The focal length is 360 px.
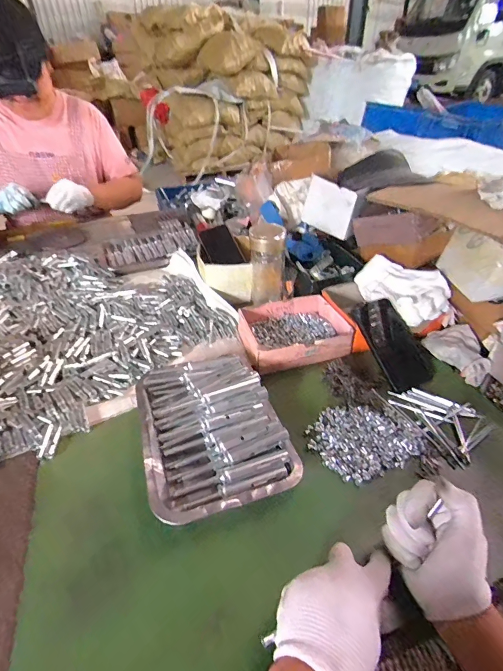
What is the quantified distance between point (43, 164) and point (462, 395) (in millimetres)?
1213

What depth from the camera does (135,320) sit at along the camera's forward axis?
710 mm

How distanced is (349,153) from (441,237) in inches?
14.59

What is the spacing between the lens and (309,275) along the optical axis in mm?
727

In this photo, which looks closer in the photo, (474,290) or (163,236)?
(474,290)

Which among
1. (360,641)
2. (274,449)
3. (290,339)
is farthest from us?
(290,339)

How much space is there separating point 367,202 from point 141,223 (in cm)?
71.8

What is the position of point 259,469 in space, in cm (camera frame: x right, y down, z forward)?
(1.0, 16.6, 44.9)

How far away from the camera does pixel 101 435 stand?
20.53 inches

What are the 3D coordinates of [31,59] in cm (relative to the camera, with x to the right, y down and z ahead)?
(-52.2, -65.3, 85.4)

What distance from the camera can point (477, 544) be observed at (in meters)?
0.32

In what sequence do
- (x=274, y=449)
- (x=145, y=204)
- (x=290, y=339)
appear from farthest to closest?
(x=145, y=204), (x=290, y=339), (x=274, y=449)

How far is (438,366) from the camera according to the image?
609 mm

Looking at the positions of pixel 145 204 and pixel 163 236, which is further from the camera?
pixel 145 204

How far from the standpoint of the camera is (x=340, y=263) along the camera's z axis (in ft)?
2.65

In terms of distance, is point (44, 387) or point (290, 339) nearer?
point (44, 387)

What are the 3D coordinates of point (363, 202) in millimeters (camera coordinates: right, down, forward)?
(216, -256, 696)

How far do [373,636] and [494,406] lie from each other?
396 millimetres

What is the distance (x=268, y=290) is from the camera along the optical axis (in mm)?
720

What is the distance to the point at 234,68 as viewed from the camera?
236.9 centimetres

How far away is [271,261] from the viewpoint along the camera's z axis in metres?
0.66

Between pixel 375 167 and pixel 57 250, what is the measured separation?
0.83m

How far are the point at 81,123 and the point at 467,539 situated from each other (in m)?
1.28
